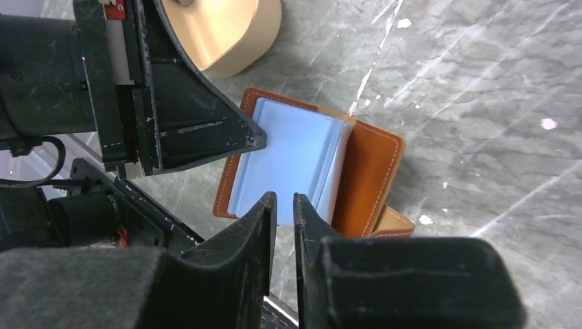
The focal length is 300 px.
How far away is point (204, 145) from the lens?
0.192 metres

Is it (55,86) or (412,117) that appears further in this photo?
(412,117)

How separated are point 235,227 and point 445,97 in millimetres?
174

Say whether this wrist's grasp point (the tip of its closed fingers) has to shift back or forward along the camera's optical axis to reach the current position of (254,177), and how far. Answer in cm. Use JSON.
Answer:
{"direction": "forward", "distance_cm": 7.3}

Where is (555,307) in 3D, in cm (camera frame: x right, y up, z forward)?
(16.1, -9.0, 18.3)

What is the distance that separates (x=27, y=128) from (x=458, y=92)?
24.5 centimetres

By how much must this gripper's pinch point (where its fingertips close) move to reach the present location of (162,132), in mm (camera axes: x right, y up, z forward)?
(-70, 36, 19)

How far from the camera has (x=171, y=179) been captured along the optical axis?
335 mm

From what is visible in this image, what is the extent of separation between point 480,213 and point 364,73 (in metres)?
0.128

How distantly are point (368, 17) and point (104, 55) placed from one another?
0.179 m

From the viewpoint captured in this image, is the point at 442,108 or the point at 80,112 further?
the point at 442,108

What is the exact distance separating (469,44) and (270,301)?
0.268m

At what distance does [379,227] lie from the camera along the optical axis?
202mm

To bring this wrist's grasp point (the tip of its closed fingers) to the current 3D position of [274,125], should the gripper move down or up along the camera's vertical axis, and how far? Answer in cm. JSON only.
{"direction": "up", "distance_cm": 4.6}

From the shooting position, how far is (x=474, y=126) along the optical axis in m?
0.197

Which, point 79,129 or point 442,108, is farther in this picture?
point 442,108

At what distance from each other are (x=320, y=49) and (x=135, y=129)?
156 mm

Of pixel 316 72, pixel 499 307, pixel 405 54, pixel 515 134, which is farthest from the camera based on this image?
pixel 316 72

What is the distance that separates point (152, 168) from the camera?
0.541 feet

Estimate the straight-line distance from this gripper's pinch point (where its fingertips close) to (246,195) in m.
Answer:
0.083

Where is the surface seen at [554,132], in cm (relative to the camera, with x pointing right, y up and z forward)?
(15.6, 1.8, 17.8)

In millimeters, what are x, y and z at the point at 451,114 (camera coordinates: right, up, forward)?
(106, 33, 202)

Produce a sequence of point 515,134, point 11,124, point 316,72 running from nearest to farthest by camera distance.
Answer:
point 11,124 < point 515,134 < point 316,72

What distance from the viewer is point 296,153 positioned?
21.2cm

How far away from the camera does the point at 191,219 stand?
0.326 m

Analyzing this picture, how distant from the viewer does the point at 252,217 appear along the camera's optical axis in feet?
0.355

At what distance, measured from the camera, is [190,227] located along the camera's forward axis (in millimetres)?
327
